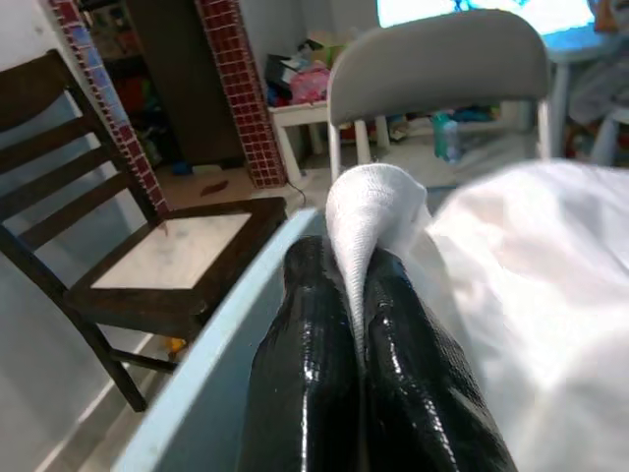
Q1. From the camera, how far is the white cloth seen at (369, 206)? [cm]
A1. 8.6 centimeters

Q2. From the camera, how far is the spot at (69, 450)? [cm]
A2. 93.5 centimeters

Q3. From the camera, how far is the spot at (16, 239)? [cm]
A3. 81.3 centimeters

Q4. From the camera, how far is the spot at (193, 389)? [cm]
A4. 26.8 centimeters

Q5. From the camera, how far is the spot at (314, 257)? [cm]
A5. 7.7 centimeters

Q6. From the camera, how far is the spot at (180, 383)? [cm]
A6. 27.5 centimeters

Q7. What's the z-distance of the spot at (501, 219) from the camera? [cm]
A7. 19.1 centimeters

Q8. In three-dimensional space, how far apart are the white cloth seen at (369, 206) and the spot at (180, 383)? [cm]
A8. 24.3 centimeters

